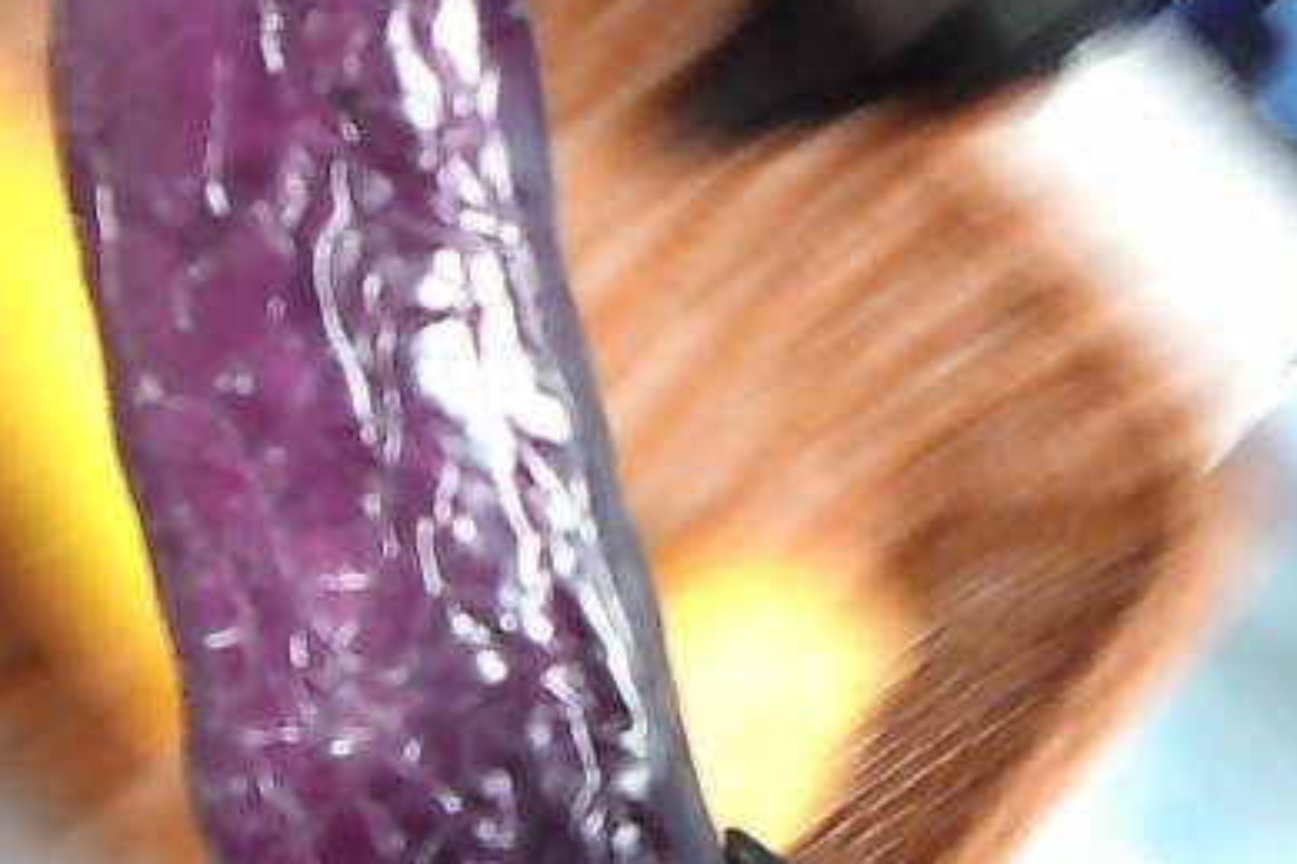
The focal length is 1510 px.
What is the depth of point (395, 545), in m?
0.098
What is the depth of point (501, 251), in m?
0.099
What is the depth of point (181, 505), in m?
0.100
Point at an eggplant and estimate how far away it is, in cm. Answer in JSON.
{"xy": [381, 542], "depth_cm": 9.8}
